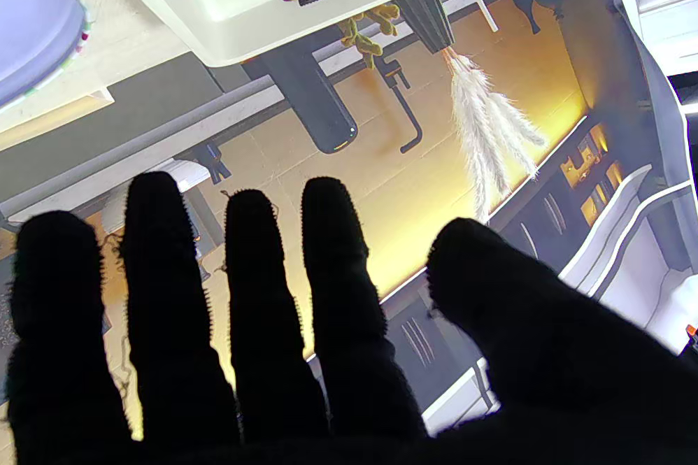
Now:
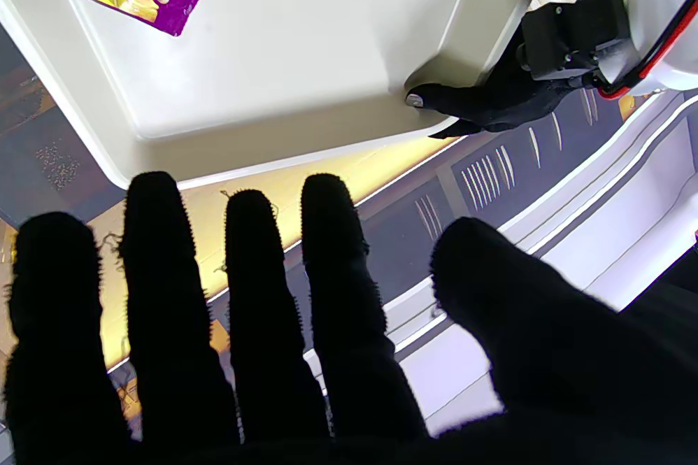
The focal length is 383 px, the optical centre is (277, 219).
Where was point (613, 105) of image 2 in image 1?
[577, 212]
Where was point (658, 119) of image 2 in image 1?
[621, 221]
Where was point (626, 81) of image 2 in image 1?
moved
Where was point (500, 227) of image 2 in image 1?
hidden
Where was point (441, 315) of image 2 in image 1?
hidden
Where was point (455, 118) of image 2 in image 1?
hidden
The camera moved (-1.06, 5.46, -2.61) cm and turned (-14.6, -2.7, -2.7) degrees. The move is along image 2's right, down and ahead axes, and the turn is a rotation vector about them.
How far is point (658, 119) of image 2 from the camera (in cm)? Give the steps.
Match in image 1: (621, 221)
Lens distortion: too large to triangulate
Estimated depth: about 86.8 cm
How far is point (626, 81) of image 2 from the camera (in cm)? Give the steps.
Match in image 1: it moved, so can't triangulate
Estimated depth: about 23.3 cm
